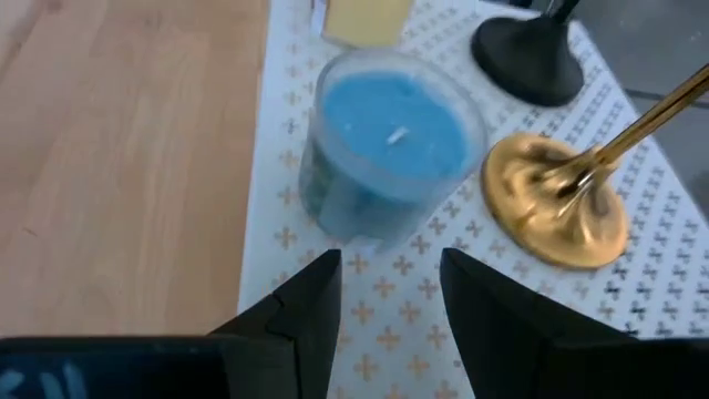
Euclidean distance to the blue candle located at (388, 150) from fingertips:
35 millimeters
